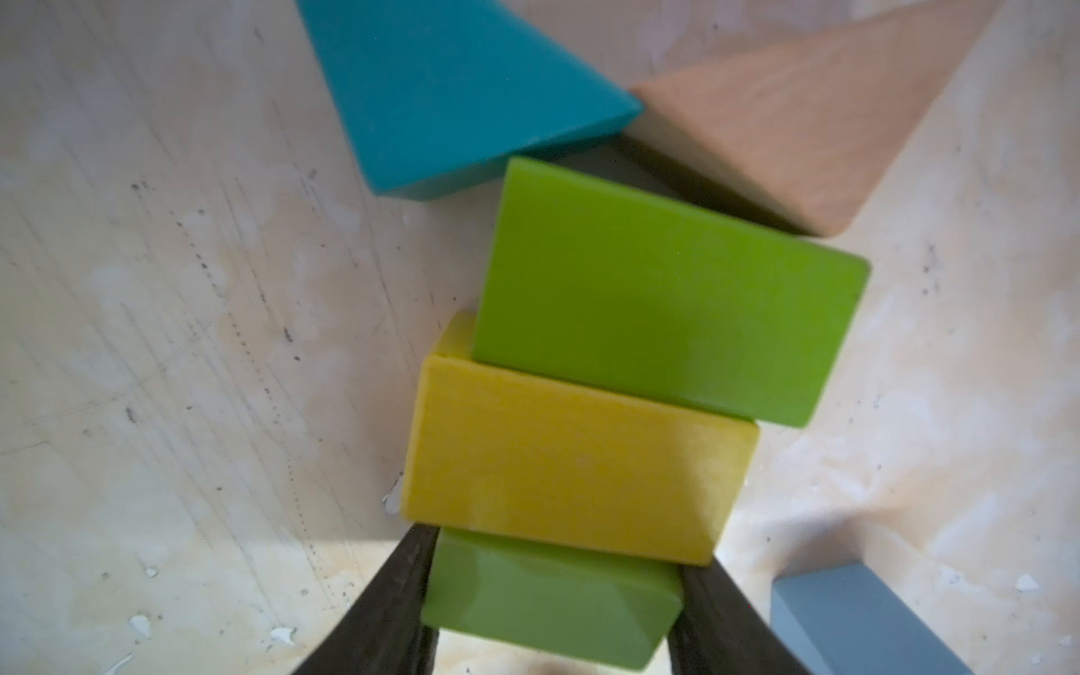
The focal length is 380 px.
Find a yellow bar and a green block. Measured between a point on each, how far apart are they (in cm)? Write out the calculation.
Yellow bar: pixel (576, 460), depth ≈ 6.2 cm
Green block: pixel (548, 597), depth ≈ 7.1 cm
Gap across the image ≈ 2.7 cm
Depth gap = 7.1 - 6.2 = 0.9 cm
Straight-line distance = sqrt(gap across the image^2 + depth gap^2) = sqrt(2.7^2 + 0.9^2) = 2.8 cm
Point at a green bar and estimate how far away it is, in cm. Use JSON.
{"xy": [661, 298], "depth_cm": 5.7}
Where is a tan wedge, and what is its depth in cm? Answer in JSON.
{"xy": [817, 117], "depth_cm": 5.6}
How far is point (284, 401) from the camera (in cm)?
8.7
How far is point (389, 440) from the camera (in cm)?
9.2
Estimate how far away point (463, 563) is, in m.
0.068
